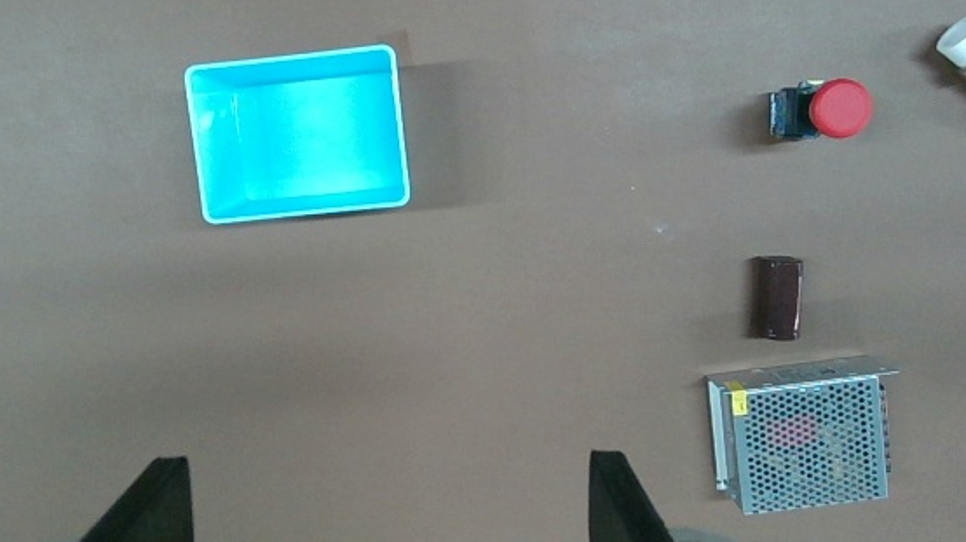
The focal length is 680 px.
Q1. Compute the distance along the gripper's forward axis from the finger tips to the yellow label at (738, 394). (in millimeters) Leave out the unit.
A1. 329

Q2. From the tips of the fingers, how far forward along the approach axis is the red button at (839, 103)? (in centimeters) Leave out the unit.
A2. 28.6

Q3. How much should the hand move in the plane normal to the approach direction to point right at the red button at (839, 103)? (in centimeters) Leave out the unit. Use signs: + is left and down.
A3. -27.4, -11.0

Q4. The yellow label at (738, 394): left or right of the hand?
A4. right

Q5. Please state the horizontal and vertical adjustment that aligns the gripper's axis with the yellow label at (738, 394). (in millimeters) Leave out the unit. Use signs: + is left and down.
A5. -235, 101

